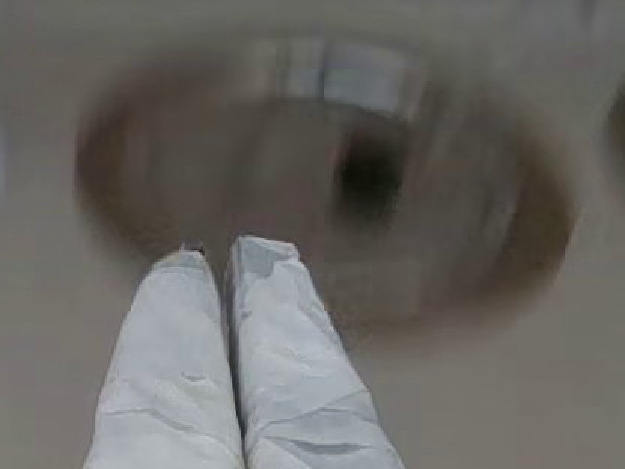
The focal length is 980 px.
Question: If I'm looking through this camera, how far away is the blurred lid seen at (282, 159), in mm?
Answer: Somewhere near 653 millimeters.

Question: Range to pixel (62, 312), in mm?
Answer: The depth is 512 millimeters.

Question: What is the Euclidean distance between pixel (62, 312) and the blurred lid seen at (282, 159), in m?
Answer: Close to 0.201 meters.

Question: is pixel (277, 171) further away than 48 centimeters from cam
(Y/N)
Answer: Y

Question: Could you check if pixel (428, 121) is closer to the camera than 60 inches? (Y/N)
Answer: Y

